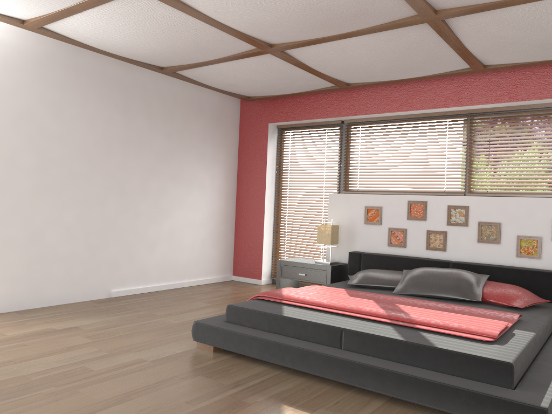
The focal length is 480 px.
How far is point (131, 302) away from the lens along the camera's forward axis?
15.6 ft

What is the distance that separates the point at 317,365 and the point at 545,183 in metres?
3.15

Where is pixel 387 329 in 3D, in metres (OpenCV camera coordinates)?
(0.66, 0.73, 2.84)

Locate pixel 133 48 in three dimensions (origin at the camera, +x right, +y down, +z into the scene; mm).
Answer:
(-1230, -1369, 4124)

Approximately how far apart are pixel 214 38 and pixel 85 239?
2.34m

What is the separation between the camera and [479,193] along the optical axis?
191 inches

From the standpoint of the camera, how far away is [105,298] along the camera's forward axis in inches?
193

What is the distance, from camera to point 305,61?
173 inches

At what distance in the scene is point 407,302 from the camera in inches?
141

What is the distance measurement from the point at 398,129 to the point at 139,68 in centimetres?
294

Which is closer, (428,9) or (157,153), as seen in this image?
(428,9)

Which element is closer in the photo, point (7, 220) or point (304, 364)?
point (304, 364)

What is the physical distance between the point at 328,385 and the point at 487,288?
1877mm

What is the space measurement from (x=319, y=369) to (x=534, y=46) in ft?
9.56

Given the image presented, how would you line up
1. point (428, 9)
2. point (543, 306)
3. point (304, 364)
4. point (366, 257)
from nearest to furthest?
point (304, 364), point (428, 9), point (543, 306), point (366, 257)

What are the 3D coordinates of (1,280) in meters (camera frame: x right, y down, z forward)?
(-2.35, 0.63, 4.09)

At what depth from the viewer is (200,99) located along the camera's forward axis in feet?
19.4

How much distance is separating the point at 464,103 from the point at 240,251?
3323mm

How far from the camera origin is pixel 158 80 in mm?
5376

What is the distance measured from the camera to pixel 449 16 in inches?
129

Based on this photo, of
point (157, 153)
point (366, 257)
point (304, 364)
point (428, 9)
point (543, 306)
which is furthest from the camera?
point (157, 153)

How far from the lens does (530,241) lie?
169 inches

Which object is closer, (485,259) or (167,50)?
(167,50)
